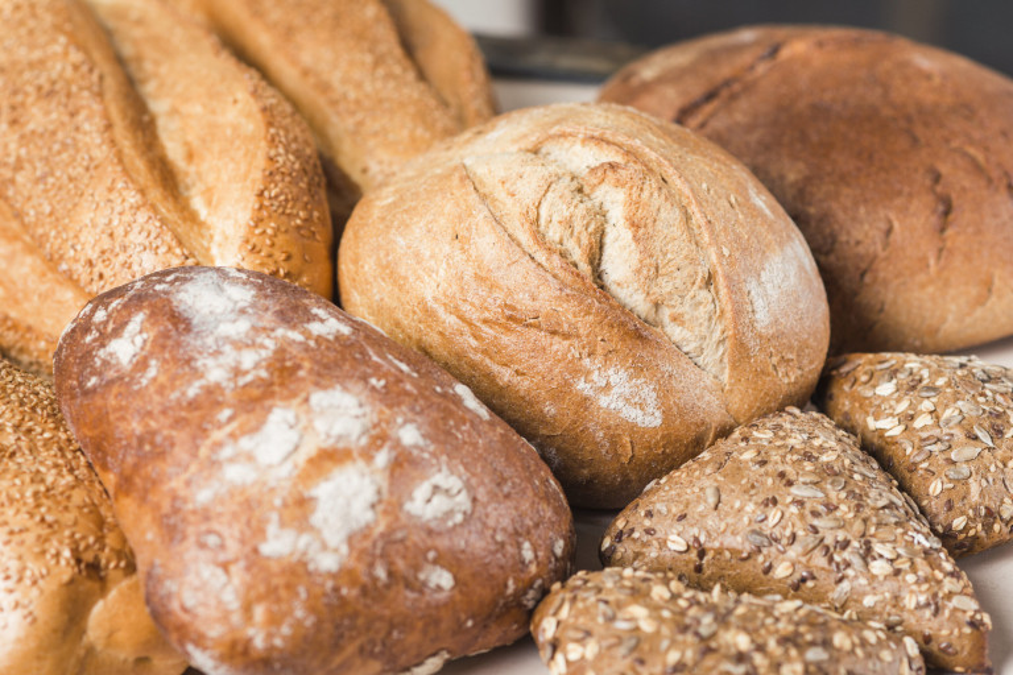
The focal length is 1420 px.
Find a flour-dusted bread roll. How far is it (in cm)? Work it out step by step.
Position in the image: (592, 286)
Edges: (355, 211), (822, 361)
Size in the image = √((822 − 355)² + (361 − 211)²) = 490 px
Actual size ≈ 15.5 cm
Distance from the camera = focal length × actual size / size in the image = 1420 × 15.5 / 490 = 44.9 cm
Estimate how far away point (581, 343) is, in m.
0.434
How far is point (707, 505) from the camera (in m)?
0.420
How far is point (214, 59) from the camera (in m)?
0.556
